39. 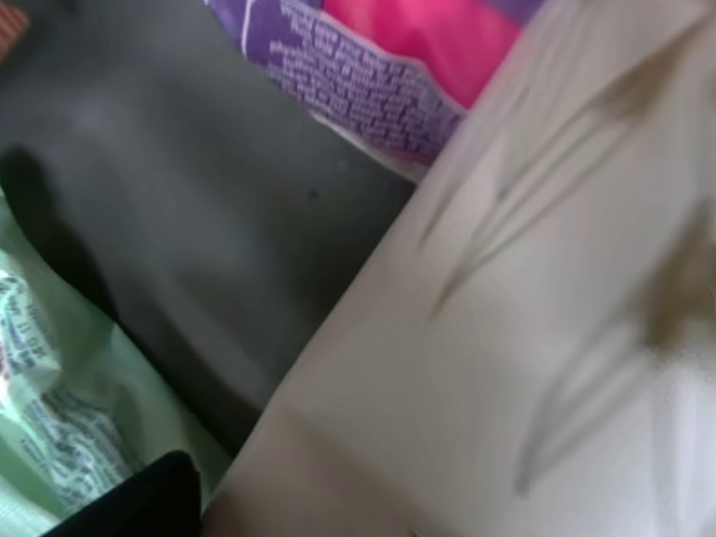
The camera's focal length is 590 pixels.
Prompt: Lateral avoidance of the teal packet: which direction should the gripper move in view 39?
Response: Right

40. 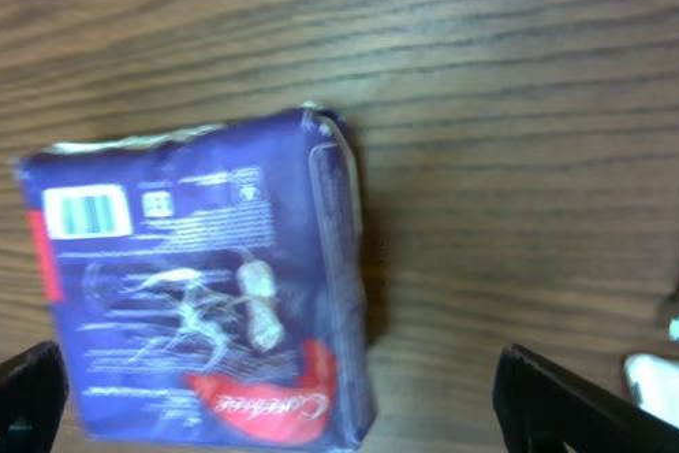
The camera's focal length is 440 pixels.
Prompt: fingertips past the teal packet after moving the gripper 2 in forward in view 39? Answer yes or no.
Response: Yes

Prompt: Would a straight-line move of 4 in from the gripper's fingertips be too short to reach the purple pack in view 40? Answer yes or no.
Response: No

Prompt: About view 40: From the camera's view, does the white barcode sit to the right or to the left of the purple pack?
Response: Left

